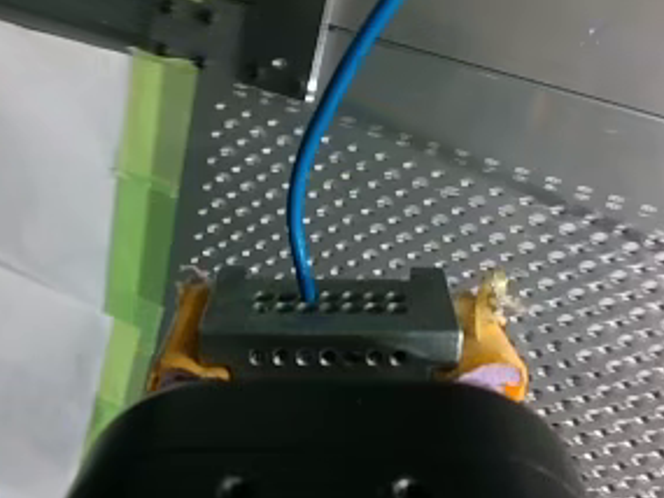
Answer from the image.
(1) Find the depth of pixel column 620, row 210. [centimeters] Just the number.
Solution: 44.4
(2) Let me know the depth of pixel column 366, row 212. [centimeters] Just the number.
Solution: 49.1
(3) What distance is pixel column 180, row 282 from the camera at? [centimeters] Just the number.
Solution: 54.8
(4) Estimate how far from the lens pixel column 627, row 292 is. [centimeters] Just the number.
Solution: 45.7
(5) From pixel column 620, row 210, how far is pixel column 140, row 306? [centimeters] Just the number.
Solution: 36.5
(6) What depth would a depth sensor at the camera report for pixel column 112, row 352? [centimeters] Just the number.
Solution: 58.5
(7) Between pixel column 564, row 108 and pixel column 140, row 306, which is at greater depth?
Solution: pixel column 140, row 306
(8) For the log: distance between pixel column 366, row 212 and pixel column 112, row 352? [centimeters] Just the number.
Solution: 25.6
